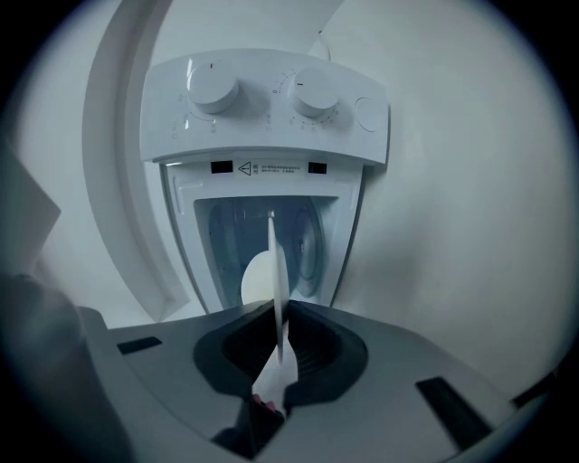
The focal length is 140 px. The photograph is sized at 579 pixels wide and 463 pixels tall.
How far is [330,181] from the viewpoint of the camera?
15.2 cm

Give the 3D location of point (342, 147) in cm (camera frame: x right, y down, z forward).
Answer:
(5.0, -8.0, 11.2)

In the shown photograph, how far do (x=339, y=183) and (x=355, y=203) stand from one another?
0.043m

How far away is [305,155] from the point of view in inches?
4.80

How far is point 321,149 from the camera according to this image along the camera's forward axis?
0.357 feet

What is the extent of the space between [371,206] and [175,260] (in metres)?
0.702

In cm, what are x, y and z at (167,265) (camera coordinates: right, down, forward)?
(-54.6, 14.9, 48.4)

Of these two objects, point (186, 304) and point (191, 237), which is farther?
point (186, 304)

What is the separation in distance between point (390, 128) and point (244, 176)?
7.48 inches

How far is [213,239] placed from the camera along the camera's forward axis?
0.175 m

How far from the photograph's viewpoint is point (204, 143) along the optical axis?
0.082m

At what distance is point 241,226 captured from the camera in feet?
1.324

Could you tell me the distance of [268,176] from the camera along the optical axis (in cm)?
13.2

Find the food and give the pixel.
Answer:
[255, 278]

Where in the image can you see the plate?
(277, 269)

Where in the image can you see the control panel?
[266,99]

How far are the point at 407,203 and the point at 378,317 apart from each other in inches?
6.52

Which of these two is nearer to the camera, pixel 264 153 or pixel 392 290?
pixel 264 153

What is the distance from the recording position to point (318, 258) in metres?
0.256

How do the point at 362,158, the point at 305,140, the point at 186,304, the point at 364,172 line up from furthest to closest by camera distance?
the point at 186,304 → the point at 364,172 → the point at 362,158 → the point at 305,140
